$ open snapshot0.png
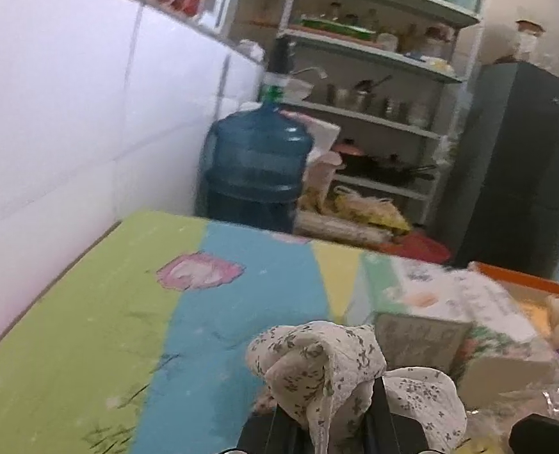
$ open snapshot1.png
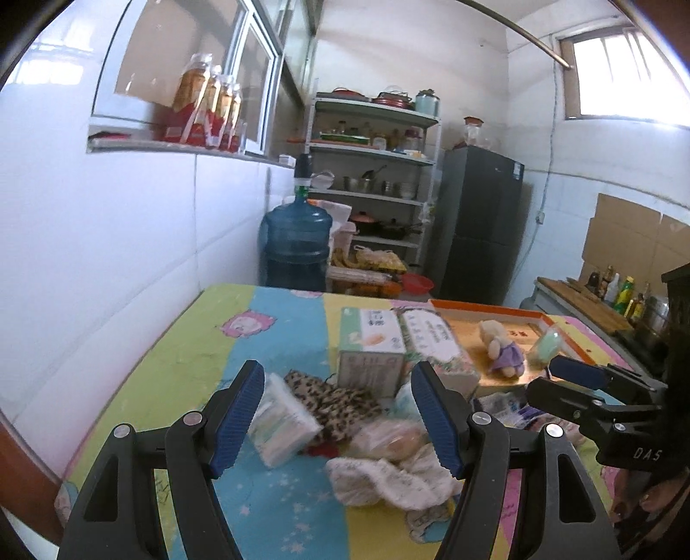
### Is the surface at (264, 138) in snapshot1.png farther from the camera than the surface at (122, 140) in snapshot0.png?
Yes.

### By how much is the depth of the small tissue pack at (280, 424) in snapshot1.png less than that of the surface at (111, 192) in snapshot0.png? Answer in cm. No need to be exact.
26 cm.

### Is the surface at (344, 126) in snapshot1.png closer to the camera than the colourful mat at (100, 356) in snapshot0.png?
No.

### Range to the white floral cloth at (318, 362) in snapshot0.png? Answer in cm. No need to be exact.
9 cm.

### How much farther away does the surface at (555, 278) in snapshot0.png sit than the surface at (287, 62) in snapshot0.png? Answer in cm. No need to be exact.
101 cm.

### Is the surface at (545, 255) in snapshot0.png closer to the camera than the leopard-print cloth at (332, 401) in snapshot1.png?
No.

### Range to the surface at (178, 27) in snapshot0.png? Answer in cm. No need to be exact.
54 cm.

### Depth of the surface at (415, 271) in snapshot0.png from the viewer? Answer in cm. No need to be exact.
28 cm.

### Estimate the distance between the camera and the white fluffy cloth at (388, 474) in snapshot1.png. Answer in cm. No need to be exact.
14 cm.

